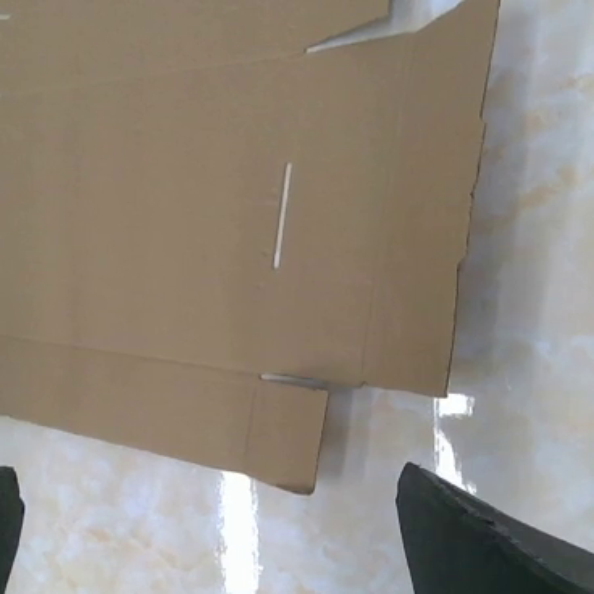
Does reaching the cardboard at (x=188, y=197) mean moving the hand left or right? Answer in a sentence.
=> Aligning the TCP with the cardboard at (x=188, y=197) requires a shift to the left.
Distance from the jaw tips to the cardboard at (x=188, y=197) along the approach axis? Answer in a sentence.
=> In the pointing direction, the distance still to close between the jaws and the cardboard at (x=188, y=197) is 26.4 cm.
